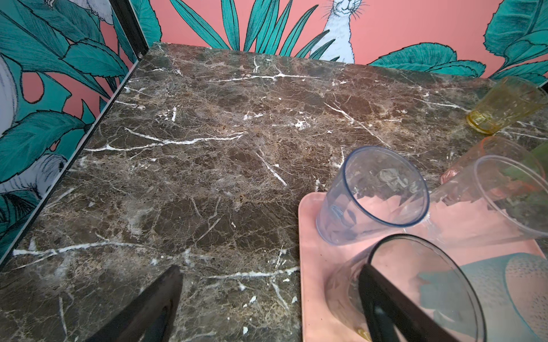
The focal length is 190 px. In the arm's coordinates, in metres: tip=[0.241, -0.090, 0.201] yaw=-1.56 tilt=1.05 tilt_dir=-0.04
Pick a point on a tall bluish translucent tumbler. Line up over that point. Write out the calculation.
Tall bluish translucent tumbler: at (358, 217)
Spot straight below the gripper: (252, 292)
Offset right in the picture ≈ 0.095 m
Offset up in the picture ≈ 0.052 m
Picture right, in the arm's axes = (cos(yaw), sin(yaw)) = (cos(-1.56), sin(-1.56)) = (0.011, -1.000)
Picture up, in the arm's axes = (-sin(yaw), cos(yaw)) = (1.000, 0.011)
Move = offset right · picture right + offset up · picture up = 0.095 · (0.011, -1.000) + 0.052 · (1.000, 0.011) = (0.053, -0.094) m
Goal = tip + move = (0.241, -0.090) + (0.053, -0.094) = (0.294, -0.184) m
Distance to move = √(0.053² + (-0.094)²) = 0.108 m
Already lined up (within 0.02 m)? 0.108 ≥ 0.02, so no
